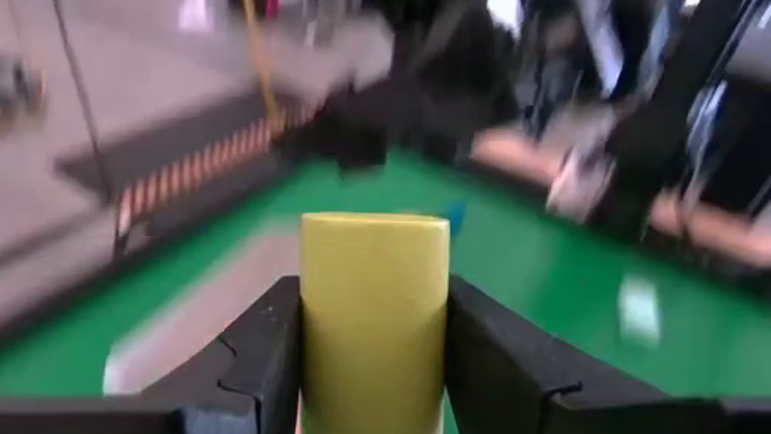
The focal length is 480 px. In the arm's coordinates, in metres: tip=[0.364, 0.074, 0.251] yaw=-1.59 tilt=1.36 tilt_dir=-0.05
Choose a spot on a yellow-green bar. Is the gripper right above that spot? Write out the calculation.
Yellow-green bar: at (375, 329)
Spot straight below the gripper: below the image
Offset right in the image ≈ -0.003 m
Offset up in the image ≈ -0.019 m, after correcting for the viewing angle (in raw pixels, the point is above the landing spot)
Image right, in the arm's axes = (cos(yaw), sin(yaw)) = (cos(-1.59), sin(-1.59)) = (-0.019, -1.000)
Image up, in the arm's axes = (-sin(yaw), cos(yaw)) = (1.000, -0.019)
Move = offset right · image right + offset up · image up = -0.003 · (-0.019, -1.000) + (-0.019) · (1.000, -0.019) = (-0.019, 0.003) m
New position = tip + move = (0.364, 0.074) + (-0.019, 0.003) = (0.345, 0.077) m
Length of the move = √((-0.019)² + 0.003²) = 0.019 m
Lined up (within 0.02 m)? 0.019 < 0.02, so yes
